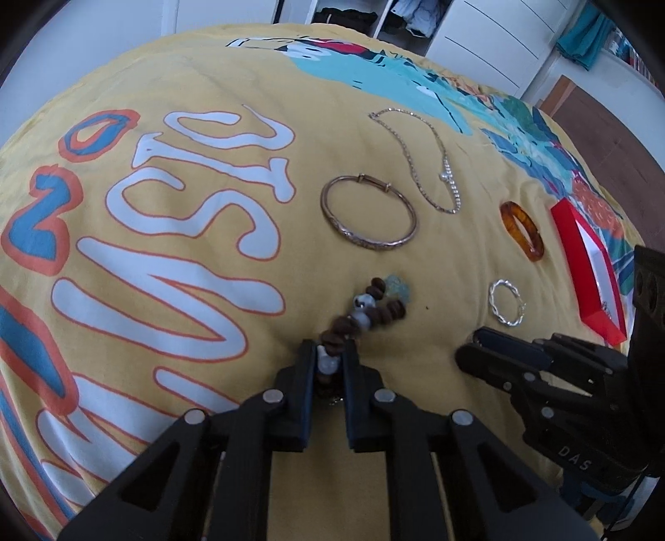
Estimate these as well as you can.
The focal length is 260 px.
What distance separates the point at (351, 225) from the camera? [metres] roughly 0.148 metres
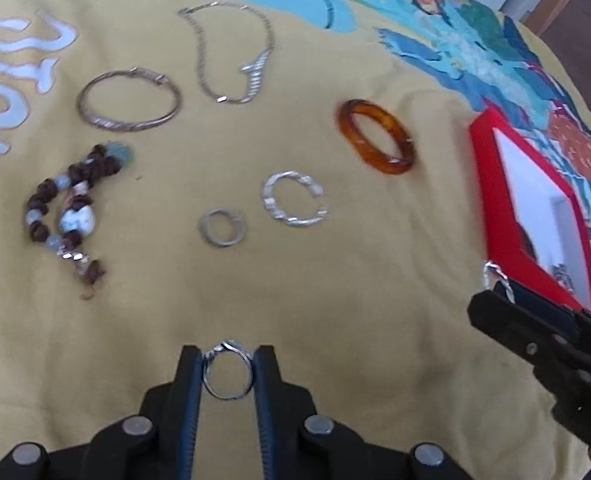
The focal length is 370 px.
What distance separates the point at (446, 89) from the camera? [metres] roughly 0.425 metres
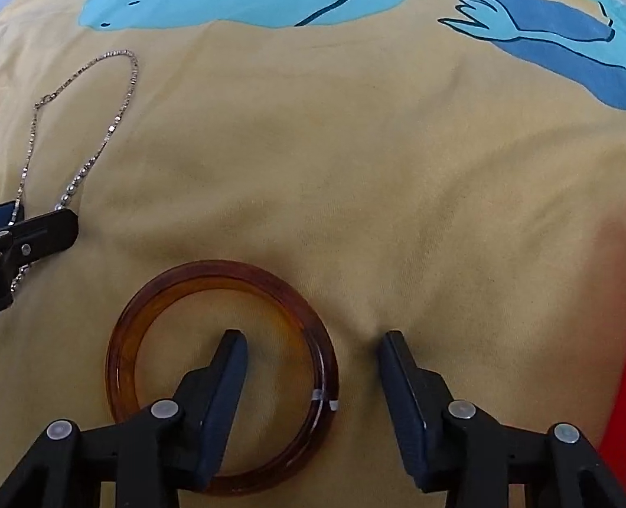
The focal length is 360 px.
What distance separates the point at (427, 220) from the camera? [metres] roughly 0.114 metres
